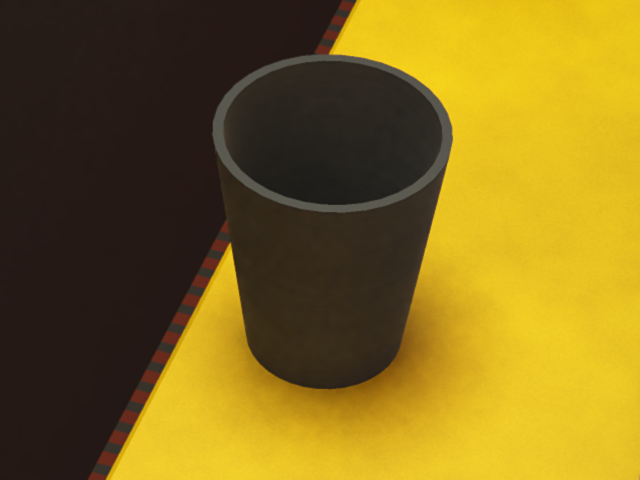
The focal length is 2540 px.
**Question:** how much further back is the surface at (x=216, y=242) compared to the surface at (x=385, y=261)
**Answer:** Looks like 133.5 centimetres.

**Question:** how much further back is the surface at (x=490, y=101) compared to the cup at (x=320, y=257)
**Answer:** Looks like 14.9 centimetres.

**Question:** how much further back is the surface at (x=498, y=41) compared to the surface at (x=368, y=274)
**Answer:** Looks like 16.4 centimetres.

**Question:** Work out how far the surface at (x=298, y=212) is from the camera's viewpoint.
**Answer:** Close to 70.7 centimetres.

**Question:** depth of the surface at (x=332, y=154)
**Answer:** The depth is 77.2 centimetres.

